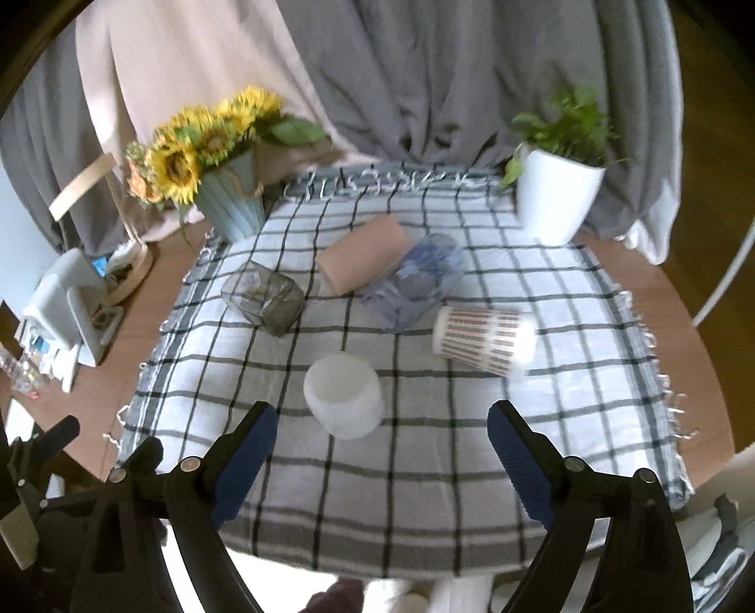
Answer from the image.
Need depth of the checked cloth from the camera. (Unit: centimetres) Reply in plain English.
The depth of the checked cloth is 21.7 cm.

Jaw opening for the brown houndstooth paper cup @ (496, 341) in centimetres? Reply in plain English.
A grasp on the brown houndstooth paper cup @ (496, 341) requires a jaw opening of about 5.7 cm.

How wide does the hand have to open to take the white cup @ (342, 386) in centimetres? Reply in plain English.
The estimated width of the white cup @ (342, 386) is 5.9 cm.

